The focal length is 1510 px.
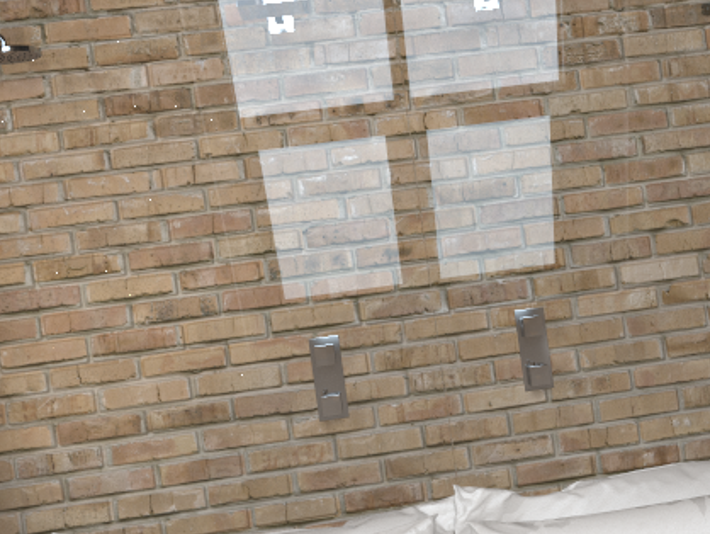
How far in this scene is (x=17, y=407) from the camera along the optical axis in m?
3.52

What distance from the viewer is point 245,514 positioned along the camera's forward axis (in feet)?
11.5

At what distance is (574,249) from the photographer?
138 inches

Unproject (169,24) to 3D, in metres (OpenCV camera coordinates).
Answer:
(-0.42, -0.55, 3.54)

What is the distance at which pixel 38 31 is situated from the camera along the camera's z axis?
3545mm

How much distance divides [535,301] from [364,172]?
19.7 inches

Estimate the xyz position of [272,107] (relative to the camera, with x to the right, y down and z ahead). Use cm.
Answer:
(-19, -37, 354)

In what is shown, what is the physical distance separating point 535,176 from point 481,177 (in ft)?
0.42

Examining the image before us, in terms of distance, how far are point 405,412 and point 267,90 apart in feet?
2.64

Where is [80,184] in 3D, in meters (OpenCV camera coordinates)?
(-0.61, -0.19, 3.53)

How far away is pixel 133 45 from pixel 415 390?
3.33 feet

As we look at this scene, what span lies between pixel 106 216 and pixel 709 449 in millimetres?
1499

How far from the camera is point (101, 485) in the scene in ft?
11.5

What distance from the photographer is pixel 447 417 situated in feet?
11.5

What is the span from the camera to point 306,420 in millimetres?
3510

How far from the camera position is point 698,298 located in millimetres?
3511

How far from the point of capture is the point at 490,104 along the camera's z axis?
353 cm

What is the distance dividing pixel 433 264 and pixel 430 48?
0.50 meters
